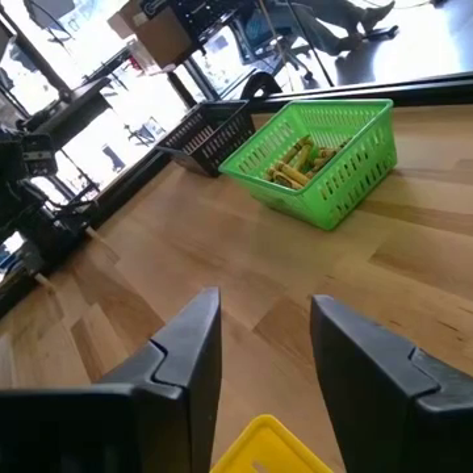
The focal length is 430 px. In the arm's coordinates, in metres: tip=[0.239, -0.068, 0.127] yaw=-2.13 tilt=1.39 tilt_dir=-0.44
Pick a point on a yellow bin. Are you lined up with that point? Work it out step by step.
Yellow bin: pixel (268, 451)
Spot straight below the gripper: below the image
Offset right in the image ≈ -0.055 m
Offset up in the image ≈ 0.022 m
Image right, in the arm's axes = (cos(yaw), sin(yaw)) = (cos(-2.13), sin(-2.13)) = (-0.531, -0.848)
Image up, in the arm's axes = (-sin(yaw), cos(yaw)) = (0.848, -0.531)
Move = offset right × image right + offset up × image up = -0.055 × (-0.531, -0.848) + 0.022 × (0.848, -0.531) = (0.048, 0.035) m
New position = tip + move = (0.239, -0.068) + (0.048, 0.035) = (0.287, -0.033) m
Length of the move = √(0.048² + 0.035²) = 0.059 m
Lined up (within 0.02 m)? 0.059 ≥ 0.02, so no
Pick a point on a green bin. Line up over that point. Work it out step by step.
Green bin: pixel (338, 120)
Spot straight below the gripper: below the image
Offset right in the image ≈ 0.043 m
Offset up in the image ≈ 0.316 m
Image right, in the arm's axes = (cos(yaw), sin(yaw)) = (cos(-2.13), sin(-2.13)) = (-0.531, -0.848)
Image up, in the arm's axes = (-sin(yaw), cos(yaw)) = (0.848, -0.531)
Move = offset right × image right + offset up × image up = 0.043 × (-0.531, -0.848) + 0.316 × (0.848, -0.531) = (0.245, -0.204) m
New position = tip + move = (0.239, -0.068) + (0.245, -0.204) = (0.484, -0.272) m
Length of the move = √(0.245² + (-0.204)²) = 0.319 m
Lined up before moving (within 0.02 m)? 0.319 ≥ 0.02, so no
